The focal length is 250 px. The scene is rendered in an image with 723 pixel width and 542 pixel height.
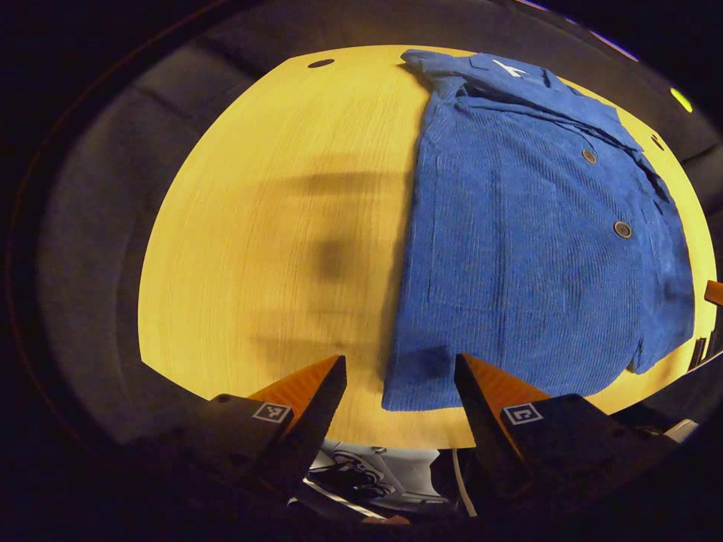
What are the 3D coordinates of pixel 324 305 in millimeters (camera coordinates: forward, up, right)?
(179, -29, -29)

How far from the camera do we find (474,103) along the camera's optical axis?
0.186m

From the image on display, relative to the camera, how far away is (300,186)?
210 mm

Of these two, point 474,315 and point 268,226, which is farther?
point 268,226

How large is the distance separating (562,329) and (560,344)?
0.013m

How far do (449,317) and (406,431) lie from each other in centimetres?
11.4

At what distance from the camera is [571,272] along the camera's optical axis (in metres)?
0.134

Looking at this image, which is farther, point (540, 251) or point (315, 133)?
point (315, 133)

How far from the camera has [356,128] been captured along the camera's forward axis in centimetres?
22.1

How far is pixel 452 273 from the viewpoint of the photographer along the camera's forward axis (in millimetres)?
158

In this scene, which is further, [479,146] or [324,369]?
[479,146]

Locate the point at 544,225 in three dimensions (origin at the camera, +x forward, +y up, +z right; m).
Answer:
(0.149, 0.044, 0.145)

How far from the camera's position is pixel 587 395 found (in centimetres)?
10.3

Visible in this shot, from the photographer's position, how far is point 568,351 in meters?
0.121

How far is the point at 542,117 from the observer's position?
6.47 inches

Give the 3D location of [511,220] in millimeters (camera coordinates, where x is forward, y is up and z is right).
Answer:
(157, 46, 115)

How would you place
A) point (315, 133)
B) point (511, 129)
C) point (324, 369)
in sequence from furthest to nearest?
1. point (315, 133)
2. point (511, 129)
3. point (324, 369)

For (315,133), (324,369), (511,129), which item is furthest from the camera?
(315,133)

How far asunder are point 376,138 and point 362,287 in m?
0.170

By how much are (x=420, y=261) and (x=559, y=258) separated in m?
0.113

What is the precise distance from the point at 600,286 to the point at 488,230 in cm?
11.3

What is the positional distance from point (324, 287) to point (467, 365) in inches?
4.64

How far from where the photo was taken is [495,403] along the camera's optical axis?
0.075m
